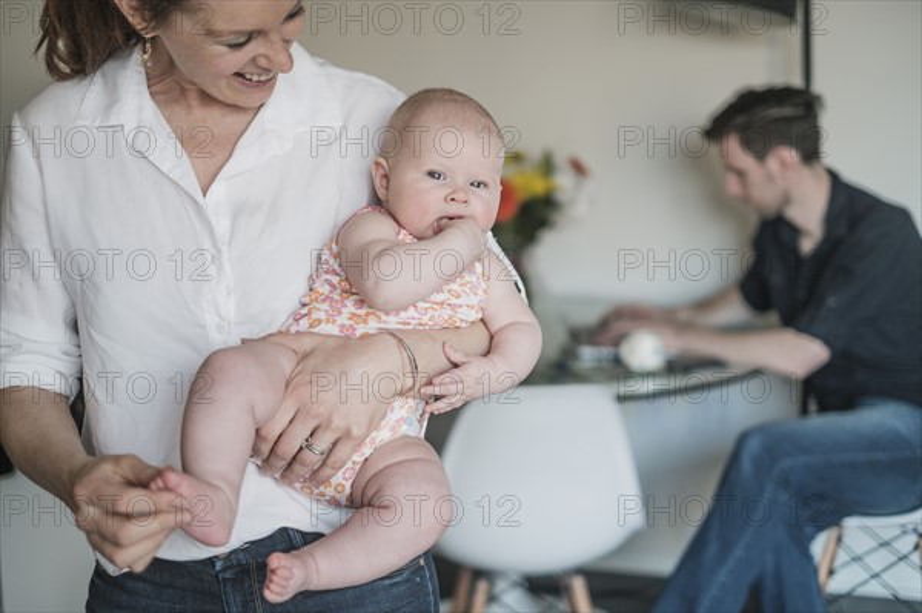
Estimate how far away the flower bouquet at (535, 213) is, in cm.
316.6
